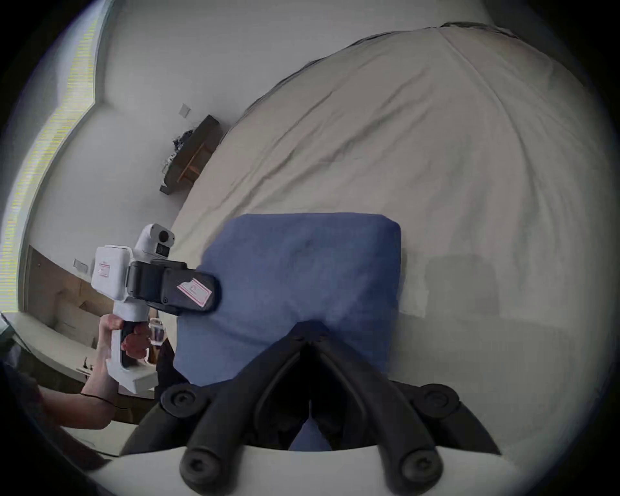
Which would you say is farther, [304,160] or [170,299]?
[304,160]

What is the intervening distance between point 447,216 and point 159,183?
8.710ft

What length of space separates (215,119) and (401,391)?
2049 millimetres

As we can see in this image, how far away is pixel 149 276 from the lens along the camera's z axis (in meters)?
0.14

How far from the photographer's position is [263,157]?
0.37 m

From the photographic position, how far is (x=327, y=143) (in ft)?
0.78

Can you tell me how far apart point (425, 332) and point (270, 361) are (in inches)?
3.72

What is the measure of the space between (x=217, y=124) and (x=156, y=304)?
6.237ft

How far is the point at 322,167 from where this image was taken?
0.22m

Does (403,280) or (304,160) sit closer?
(403,280)

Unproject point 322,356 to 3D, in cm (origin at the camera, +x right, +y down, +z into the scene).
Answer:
(0.6, 4.8, 7.3)

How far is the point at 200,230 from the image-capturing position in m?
0.43

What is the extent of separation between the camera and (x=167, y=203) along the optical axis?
5.951ft

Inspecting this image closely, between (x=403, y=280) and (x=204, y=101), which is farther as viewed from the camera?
(x=204, y=101)

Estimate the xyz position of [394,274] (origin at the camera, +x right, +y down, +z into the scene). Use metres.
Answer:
(0.056, 0.017, 0.112)

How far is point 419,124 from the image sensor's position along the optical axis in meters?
0.15

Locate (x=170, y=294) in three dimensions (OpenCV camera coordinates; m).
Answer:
(-0.132, 0.044, 0.139)

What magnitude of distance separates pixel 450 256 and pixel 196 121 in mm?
2200

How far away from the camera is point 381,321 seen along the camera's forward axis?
101mm

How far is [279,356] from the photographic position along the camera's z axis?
7.2 centimetres

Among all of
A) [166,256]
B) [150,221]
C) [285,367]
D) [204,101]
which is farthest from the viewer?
[150,221]

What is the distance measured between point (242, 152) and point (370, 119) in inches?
17.29

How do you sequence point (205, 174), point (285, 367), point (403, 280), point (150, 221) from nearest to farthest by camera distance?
point (285, 367) → point (403, 280) → point (205, 174) → point (150, 221)
